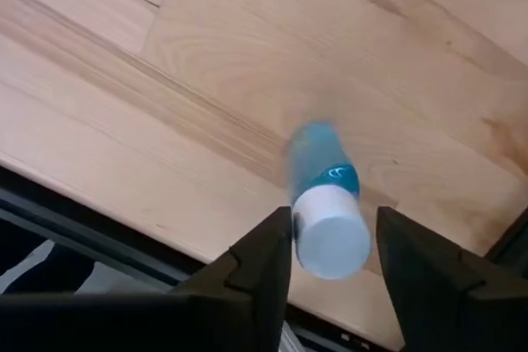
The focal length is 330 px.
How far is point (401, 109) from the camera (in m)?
0.17
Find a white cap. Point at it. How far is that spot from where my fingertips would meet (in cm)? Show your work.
Where the fingertips would meet: pixel (339, 222), depth: about 10.9 cm
White cap: pixel (332, 234), depth: about 9.2 cm
Forward = object depth - fingertip depth = 9.2 - 10.9 = -1.7 cm
Right of the fingertips: about -0.3 cm
Down from the fingertips: about 0.1 cm
Distance = sqrt(forward^2 + right^2 + down^2) = sqrt((-1.7)^2 + (-0.3)^2 + 0.1^2) = 1.7 cm
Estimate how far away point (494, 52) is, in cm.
16.2
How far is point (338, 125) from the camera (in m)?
0.17
